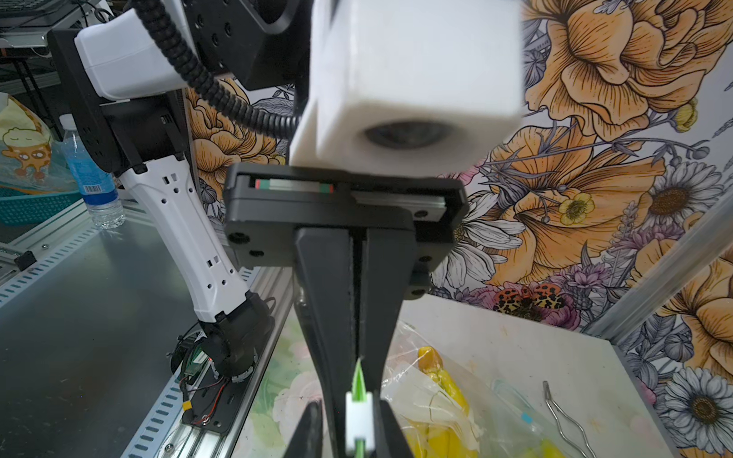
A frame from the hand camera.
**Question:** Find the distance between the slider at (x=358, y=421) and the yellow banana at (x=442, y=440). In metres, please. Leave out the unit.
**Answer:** 0.413

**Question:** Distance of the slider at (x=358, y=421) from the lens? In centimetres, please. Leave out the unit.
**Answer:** 9.1

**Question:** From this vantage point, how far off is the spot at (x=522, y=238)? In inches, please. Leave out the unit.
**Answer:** 25.2

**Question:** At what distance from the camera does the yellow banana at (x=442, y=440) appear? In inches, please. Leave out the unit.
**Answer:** 16.7

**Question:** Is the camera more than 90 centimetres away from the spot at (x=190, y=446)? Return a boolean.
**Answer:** False

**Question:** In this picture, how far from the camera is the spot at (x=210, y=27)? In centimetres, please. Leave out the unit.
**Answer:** 18.3

